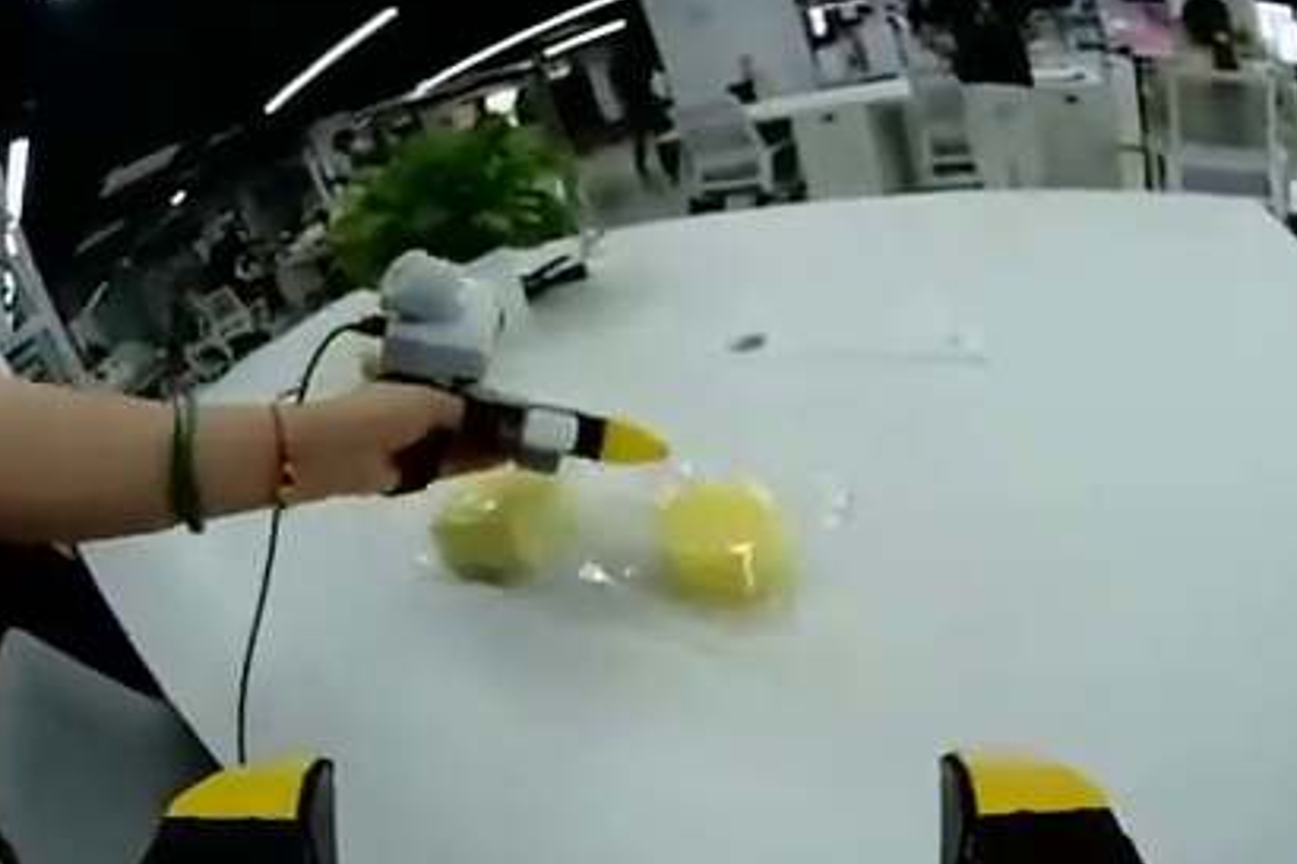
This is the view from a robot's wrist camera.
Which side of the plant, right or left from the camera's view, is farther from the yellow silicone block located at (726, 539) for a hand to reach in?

Left

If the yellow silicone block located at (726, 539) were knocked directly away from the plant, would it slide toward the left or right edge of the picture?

Right

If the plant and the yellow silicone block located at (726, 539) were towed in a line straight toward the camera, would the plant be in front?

No

